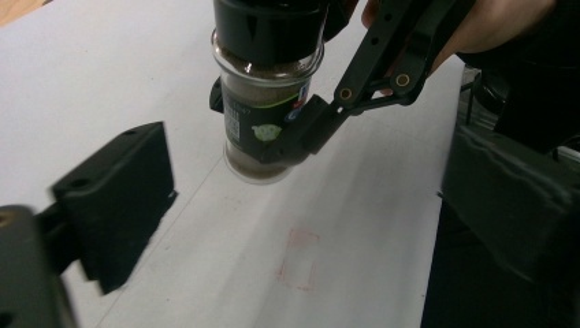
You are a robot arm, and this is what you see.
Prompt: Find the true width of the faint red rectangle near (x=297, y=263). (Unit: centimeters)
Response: About 2.3 cm across.

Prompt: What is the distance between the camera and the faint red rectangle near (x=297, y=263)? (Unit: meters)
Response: I'd estimate 0.228 m.

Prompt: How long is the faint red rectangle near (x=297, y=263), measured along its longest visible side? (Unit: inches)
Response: My estimate is 1.8 in.

